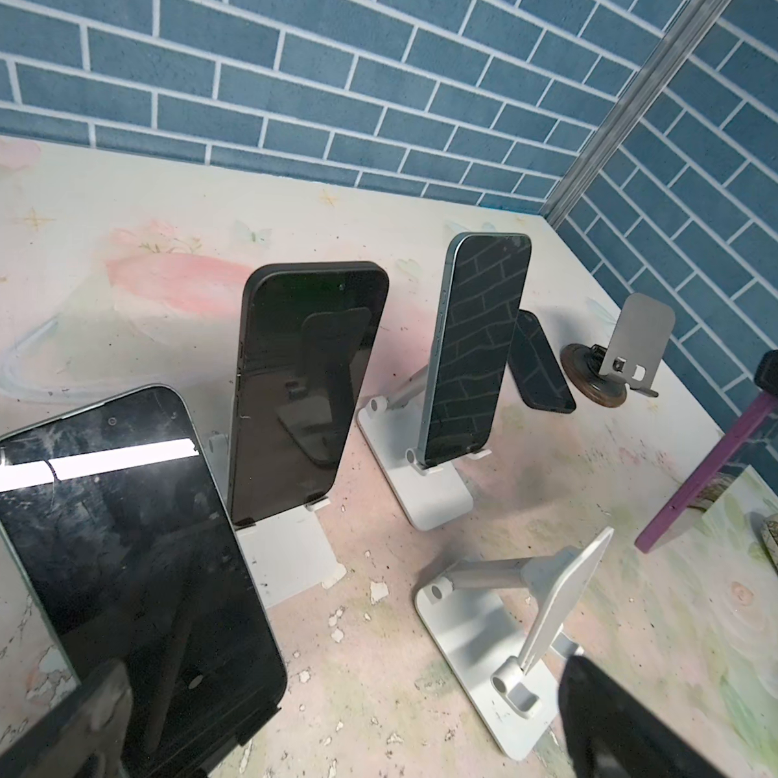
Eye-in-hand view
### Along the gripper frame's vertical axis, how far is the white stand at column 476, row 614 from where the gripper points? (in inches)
The gripper should go 6.8 in down.

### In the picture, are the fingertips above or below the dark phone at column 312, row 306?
The fingertips appear below the dark phone at column 312, row 306 in the picture.

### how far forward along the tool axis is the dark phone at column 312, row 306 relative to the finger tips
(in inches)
5.1 in from the fingertips.

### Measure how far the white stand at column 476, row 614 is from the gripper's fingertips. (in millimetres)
260 mm away.

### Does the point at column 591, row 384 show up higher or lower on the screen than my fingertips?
In the image, the point at column 591, row 384 appears higher than the fingertips.

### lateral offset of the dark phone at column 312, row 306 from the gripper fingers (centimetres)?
That's 1.0 cm to the left.

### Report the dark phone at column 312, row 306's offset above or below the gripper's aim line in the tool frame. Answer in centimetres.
It's 4.6 cm up in the gripper's frame.

